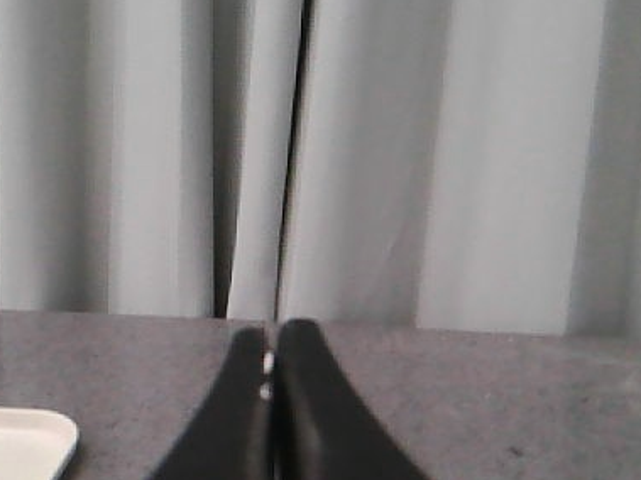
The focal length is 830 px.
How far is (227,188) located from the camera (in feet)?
2.294

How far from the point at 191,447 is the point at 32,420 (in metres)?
0.454

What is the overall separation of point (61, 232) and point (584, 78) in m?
0.449

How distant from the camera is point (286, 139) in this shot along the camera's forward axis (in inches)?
26.37

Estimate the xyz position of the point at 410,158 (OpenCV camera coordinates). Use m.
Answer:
(0.076, -0.070, 0.709)

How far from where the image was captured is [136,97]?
671 millimetres

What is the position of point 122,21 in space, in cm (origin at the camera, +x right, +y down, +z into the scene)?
(-16.1, -17.8, 66.0)

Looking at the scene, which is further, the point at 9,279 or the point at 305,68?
the point at 9,279

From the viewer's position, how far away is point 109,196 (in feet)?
2.328

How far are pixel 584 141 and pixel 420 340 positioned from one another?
0.202m

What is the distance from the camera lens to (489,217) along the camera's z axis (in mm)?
708

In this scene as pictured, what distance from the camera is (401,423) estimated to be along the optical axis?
1.784 feet

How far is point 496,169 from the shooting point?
2.288ft

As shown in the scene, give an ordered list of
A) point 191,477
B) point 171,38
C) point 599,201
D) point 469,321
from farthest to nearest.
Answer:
1. point 469,321
2. point 599,201
3. point 171,38
4. point 191,477

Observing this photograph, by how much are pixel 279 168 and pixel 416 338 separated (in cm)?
17.4

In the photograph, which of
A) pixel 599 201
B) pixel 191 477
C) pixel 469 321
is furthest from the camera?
pixel 469 321

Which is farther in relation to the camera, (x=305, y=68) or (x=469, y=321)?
(x=469, y=321)

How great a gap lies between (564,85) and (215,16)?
0.285m

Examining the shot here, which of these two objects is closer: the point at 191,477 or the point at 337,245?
the point at 191,477

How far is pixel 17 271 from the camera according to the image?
71.0 cm

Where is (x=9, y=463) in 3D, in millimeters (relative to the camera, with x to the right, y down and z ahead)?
(-173, 124, 470)

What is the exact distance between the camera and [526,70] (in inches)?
26.23

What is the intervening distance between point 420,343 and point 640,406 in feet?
0.526
